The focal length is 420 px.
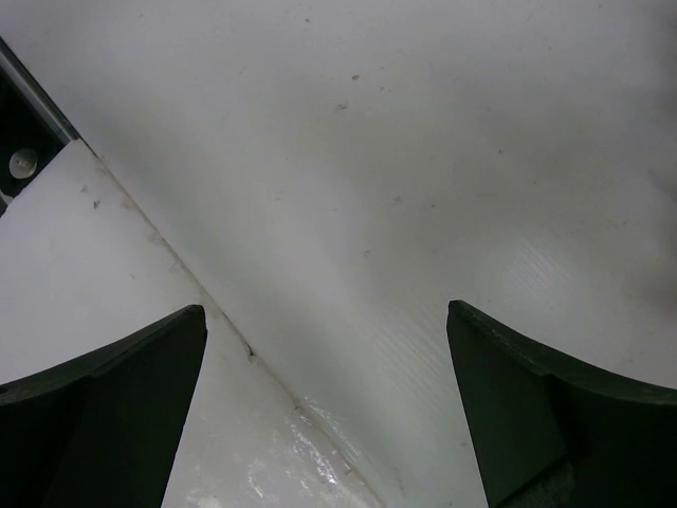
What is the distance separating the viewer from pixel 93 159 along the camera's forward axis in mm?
373

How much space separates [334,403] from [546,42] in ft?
1.02

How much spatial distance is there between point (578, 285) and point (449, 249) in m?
0.09

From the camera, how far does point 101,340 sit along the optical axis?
34.7 cm

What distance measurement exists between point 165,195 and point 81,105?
0.429 ft

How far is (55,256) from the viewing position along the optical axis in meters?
0.37

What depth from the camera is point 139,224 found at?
1.163 ft

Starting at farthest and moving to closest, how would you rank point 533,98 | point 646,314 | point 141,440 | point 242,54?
point 242,54
point 533,98
point 646,314
point 141,440

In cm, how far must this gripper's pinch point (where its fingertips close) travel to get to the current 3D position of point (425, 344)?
16.8

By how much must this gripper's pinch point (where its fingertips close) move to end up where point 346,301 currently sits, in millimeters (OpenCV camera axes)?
(10, 14, 163)

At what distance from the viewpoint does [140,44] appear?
0.38 metres

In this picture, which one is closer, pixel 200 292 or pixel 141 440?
pixel 141 440

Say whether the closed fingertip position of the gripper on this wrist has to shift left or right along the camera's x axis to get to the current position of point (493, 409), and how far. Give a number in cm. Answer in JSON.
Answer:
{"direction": "right", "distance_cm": 4.3}

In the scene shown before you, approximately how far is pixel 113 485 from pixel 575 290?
287 millimetres

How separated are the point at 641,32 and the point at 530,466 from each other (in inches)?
13.52

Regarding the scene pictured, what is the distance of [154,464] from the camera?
0.351ft

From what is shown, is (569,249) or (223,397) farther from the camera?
(223,397)

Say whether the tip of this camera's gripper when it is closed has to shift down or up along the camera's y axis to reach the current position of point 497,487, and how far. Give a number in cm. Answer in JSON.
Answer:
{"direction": "down", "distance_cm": 3.8}

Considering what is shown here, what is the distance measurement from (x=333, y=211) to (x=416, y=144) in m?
0.08

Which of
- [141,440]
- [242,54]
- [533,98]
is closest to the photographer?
[141,440]

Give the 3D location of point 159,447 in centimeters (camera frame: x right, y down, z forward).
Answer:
(-4.8, 5.0, 11.0)

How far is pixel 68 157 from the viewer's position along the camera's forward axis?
379 millimetres

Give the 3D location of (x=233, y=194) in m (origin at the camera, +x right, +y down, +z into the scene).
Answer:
(-0.088, -0.051, 0.342)

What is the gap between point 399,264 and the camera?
309mm

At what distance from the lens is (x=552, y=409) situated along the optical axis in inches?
2.94

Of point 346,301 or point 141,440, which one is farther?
point 346,301

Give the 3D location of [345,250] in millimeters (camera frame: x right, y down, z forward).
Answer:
(4, -5, 318)
